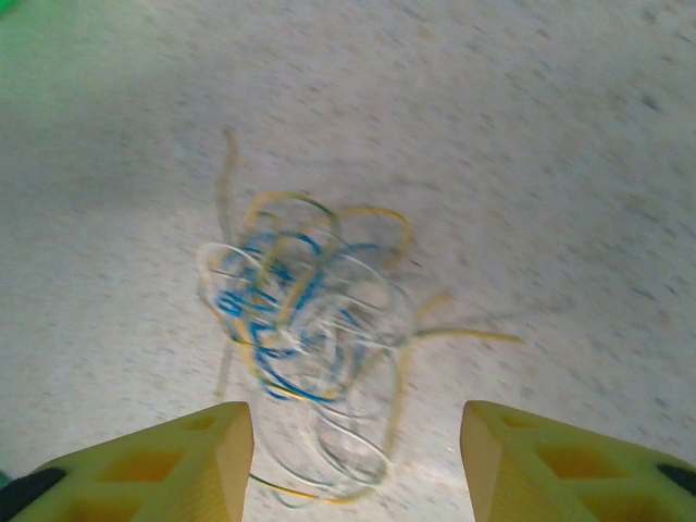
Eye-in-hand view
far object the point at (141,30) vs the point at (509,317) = The point at (141,30)
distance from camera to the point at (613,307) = 15.2 cm
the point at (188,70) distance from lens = 27.7 cm
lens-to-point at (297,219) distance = 22.6 cm
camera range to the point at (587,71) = 16.0 cm
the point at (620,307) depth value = 15.1 cm
